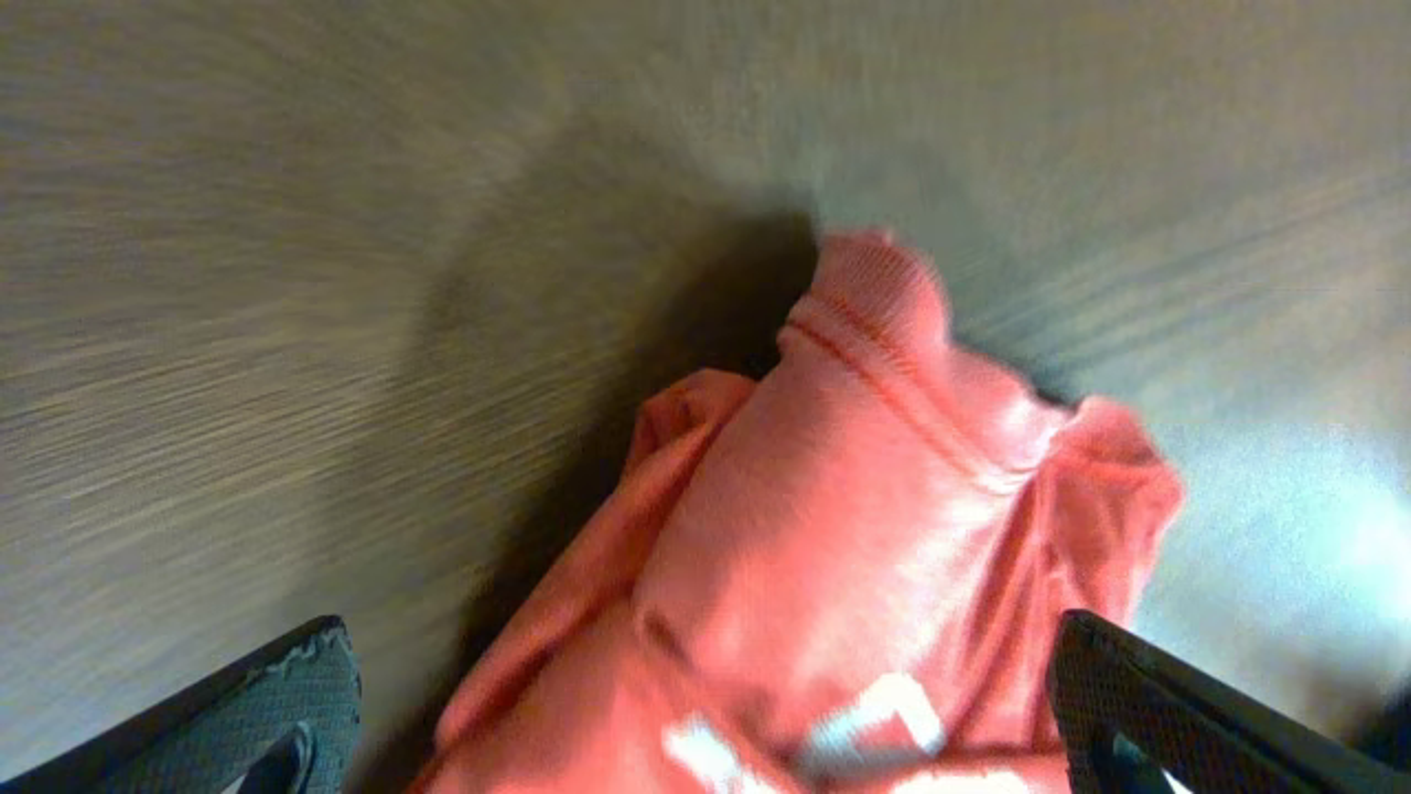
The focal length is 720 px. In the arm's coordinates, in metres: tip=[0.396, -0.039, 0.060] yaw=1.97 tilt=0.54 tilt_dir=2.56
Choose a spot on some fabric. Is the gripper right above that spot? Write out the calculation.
Fabric: at (777, 636)
Spot straight below the gripper: (580, 522)
Offset right in the picture ≈ 0.027 m
Offset up in the picture ≈ -0.015 m
Picture right, in the arm's axes = (cos(yaw), sin(yaw)) = (cos(1.97), sin(1.97)) = (-0.389, 0.921)
Picture up, in the arm's axes = (-sin(yaw), cos(yaw)) = (-0.921, -0.389)
Move = offset right × picture right + offset up × picture up = 0.027 × (-0.389, 0.921) + (-0.015) × (-0.921, -0.389) = (0.003, 0.031) m
Target = tip + move = (0.396, -0.039) + (0.003, 0.031) = (0.399, -0.008) m
Distance to move = √(0.003² + 0.031²) = 0.031 m
Lined up (within 0.02 m)? 0.031 ≥ 0.02, so no
